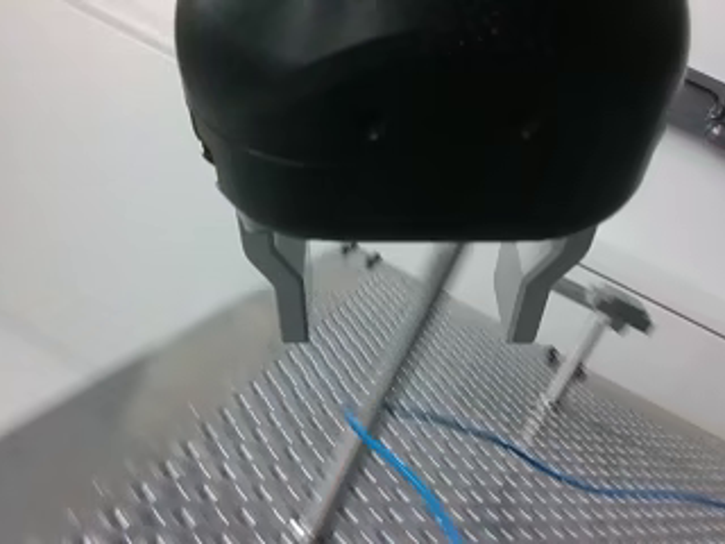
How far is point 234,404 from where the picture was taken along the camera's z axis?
15.05 inches

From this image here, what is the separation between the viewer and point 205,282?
4.422 feet

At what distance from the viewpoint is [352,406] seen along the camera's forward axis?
1.436ft

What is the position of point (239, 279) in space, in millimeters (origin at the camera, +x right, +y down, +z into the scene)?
(-238, 15, 1325)

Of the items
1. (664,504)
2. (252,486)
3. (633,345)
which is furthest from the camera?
(633,345)

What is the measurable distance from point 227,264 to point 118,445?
102.9 cm

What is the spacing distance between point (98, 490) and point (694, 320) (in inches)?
41.44

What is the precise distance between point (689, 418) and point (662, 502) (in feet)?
2.33

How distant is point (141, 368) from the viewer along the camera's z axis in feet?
1.23

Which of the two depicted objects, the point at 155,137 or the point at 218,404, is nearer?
the point at 218,404

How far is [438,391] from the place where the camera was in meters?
0.52

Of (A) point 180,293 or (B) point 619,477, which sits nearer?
(B) point 619,477

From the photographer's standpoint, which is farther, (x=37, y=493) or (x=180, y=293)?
(x=180, y=293)

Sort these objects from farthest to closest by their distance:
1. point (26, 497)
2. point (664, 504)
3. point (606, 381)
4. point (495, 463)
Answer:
point (606, 381), point (664, 504), point (495, 463), point (26, 497)

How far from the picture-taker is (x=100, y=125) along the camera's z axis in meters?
1.35

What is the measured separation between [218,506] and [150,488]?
1.21 inches

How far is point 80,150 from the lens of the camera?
4.501 ft

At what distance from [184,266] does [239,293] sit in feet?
0.41

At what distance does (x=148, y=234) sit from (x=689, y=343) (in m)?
1.00

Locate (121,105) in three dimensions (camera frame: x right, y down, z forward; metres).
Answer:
(-0.460, -0.317, 1.324)

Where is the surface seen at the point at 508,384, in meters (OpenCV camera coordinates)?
(0.127, 0.097, 0.594)

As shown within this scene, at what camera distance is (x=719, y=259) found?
134.1 centimetres

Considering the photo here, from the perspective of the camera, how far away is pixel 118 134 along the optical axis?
1338mm
